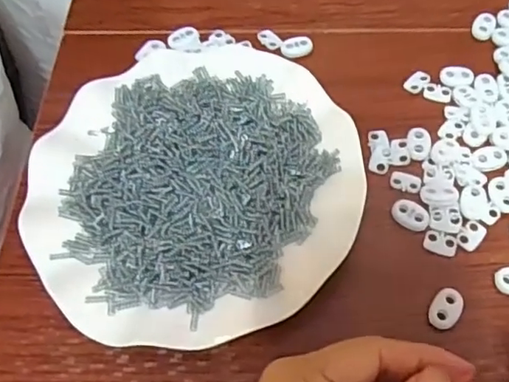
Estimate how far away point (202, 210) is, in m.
0.307
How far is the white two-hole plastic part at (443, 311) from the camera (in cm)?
29.8
